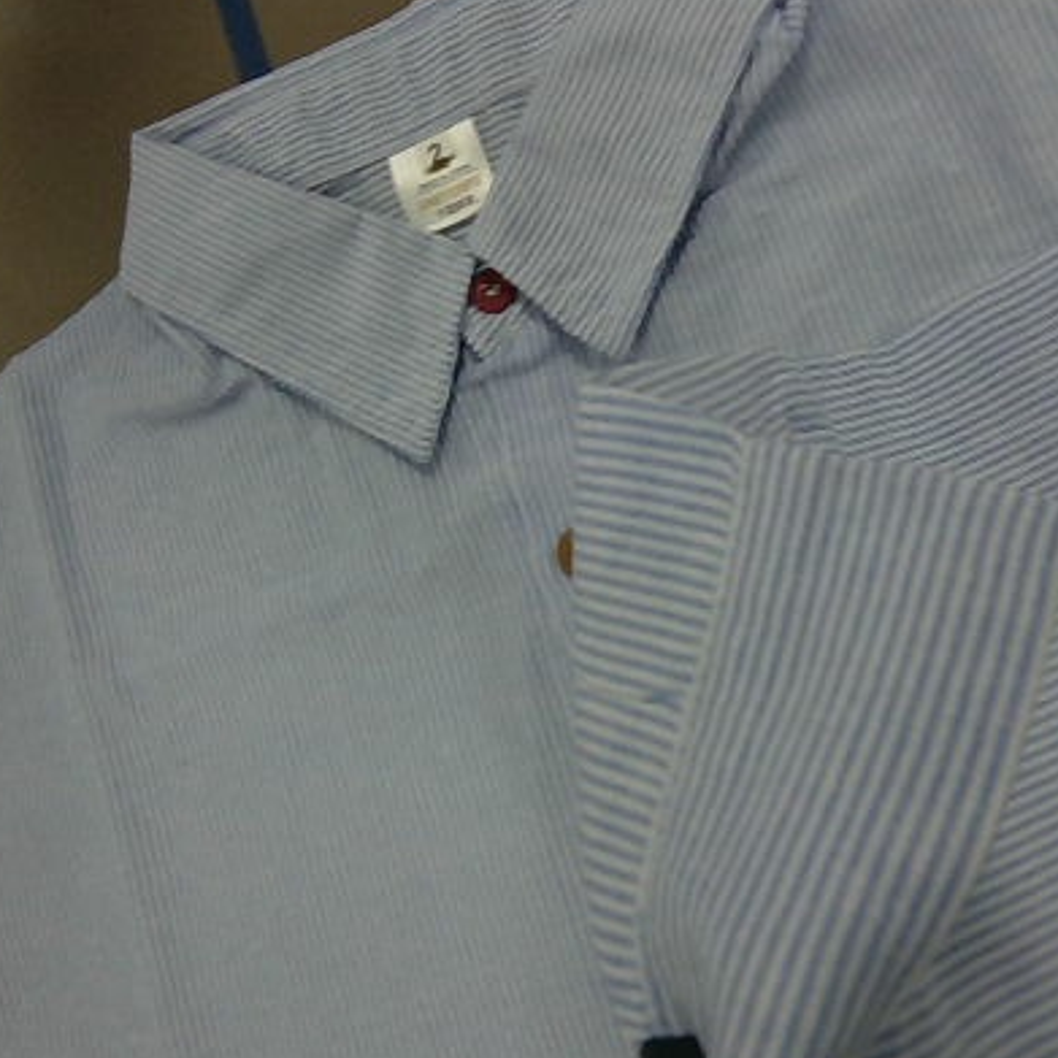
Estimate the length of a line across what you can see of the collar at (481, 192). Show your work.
Real size ≈ 16.0 cm
Edges: (203, 337), (746, 56)
Size in the image = sqrt((746 - 203)^2 + (337 - 56)^2) = 611 px
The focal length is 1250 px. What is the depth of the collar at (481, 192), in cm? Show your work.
Depth = focal length * real size / size in the image = 1250 * 16.0 / 611 = 32.7 cm
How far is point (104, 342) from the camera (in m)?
0.35
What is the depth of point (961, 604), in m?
0.18
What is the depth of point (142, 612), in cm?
33.9
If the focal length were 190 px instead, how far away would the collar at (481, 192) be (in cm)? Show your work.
Depth = focal length * real size / size in the image = 190 * 16.0 / 611 = 5.0 cm
